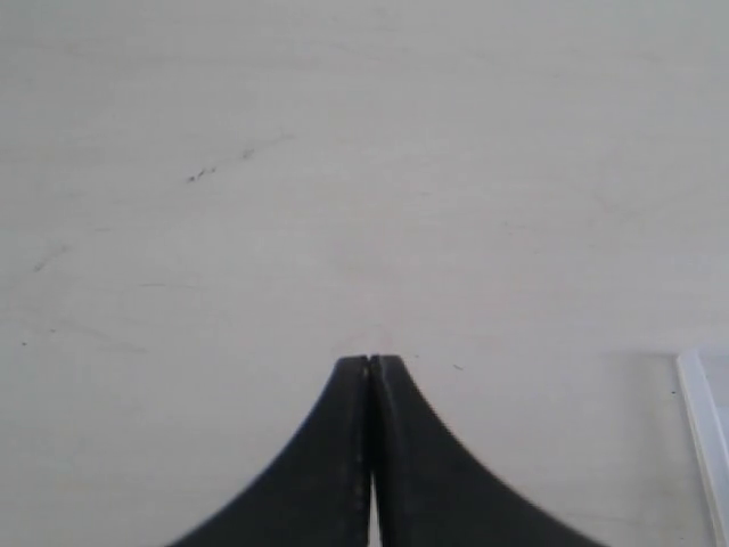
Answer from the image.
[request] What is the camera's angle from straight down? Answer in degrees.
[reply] 23°
